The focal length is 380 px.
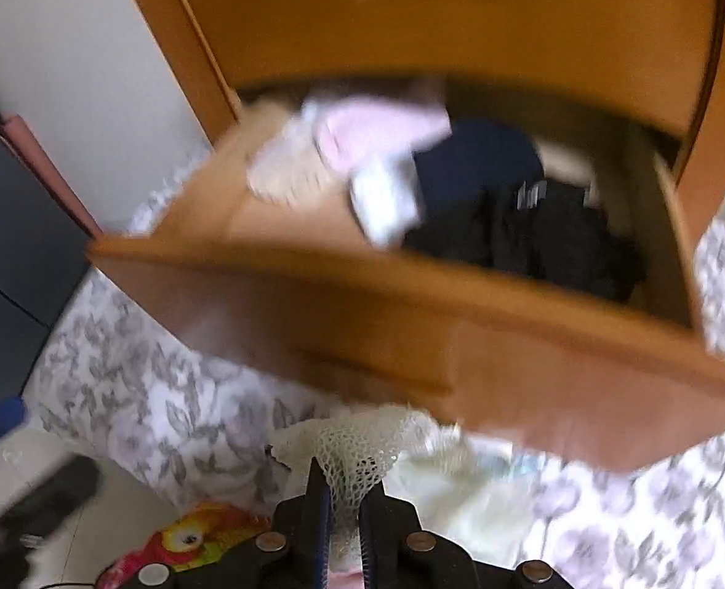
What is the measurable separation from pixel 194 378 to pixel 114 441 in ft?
0.510

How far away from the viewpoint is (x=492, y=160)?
0.905ft

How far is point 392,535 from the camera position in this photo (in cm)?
7.6

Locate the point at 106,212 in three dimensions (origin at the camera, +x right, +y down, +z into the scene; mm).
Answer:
(-1020, -387, 1270)

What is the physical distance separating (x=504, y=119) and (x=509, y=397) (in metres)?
0.308

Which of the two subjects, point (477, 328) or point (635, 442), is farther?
point (635, 442)

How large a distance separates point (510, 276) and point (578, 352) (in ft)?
0.287

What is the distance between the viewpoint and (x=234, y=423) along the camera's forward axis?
1.305 ft

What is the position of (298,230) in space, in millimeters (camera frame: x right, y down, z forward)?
(-51, -53, 304)

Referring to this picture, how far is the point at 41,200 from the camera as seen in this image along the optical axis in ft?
3.355

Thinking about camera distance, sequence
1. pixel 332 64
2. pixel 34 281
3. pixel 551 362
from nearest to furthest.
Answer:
pixel 551 362 → pixel 332 64 → pixel 34 281

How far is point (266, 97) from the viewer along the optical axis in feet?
1.121

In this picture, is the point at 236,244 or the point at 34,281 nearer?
the point at 236,244

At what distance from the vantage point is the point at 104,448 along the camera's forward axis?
40.4 centimetres

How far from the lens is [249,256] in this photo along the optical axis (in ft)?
0.528

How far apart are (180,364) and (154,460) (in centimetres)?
13.4

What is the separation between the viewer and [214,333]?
0.253m

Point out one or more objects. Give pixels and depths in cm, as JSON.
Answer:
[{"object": "open drawer", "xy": [392, 335], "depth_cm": 16.4}]
